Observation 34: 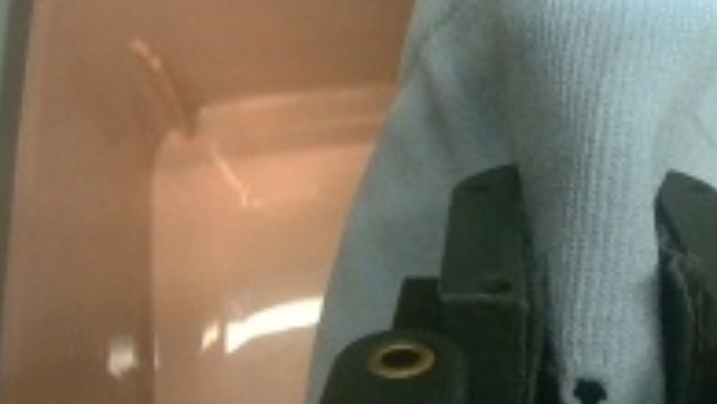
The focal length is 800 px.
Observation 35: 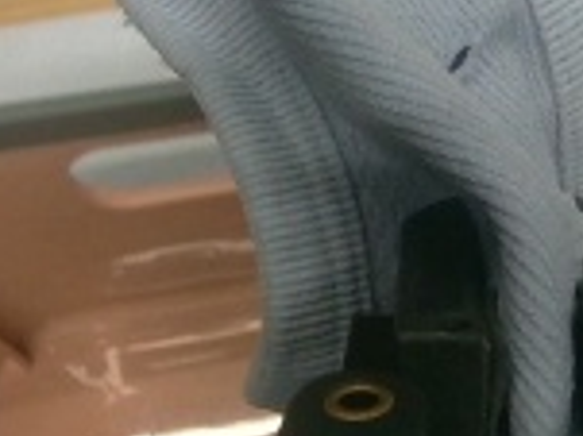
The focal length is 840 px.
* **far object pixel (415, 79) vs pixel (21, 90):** pixel (21, 90)
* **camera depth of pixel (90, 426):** 9.5 inches
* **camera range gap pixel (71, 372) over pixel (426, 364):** 6.6 inches
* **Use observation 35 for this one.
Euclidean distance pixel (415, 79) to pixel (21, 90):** 9.2 inches
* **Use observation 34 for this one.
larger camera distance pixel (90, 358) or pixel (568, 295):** pixel (90, 358)
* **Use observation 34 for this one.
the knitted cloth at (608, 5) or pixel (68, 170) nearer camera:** the knitted cloth at (608, 5)
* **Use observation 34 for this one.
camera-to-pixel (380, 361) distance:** 2.9 inches
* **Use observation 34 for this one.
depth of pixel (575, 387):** 3.2 inches
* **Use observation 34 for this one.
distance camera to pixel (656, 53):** 3.6 inches
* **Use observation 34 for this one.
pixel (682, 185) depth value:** 3.9 inches
